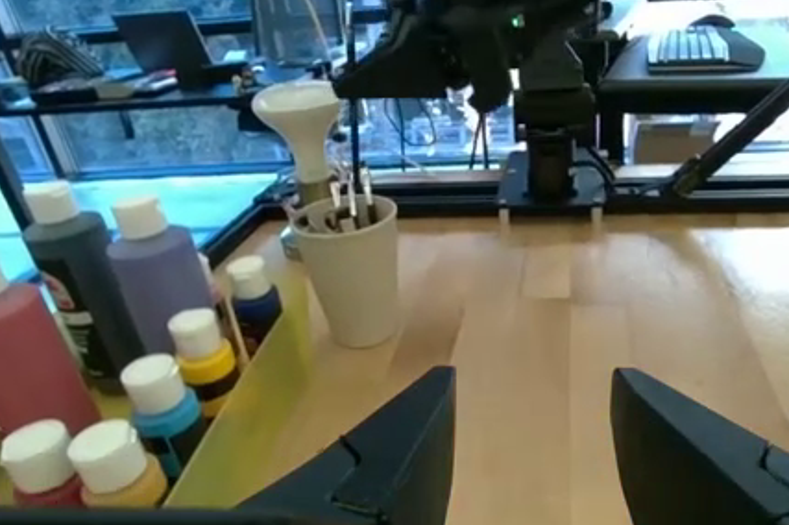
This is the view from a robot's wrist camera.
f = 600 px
To reach the horizontal middle of the picture, the tall purple bottle must slide right.
Horizontally, the grey-beige cup falls on this side of the gripper in the photo: left
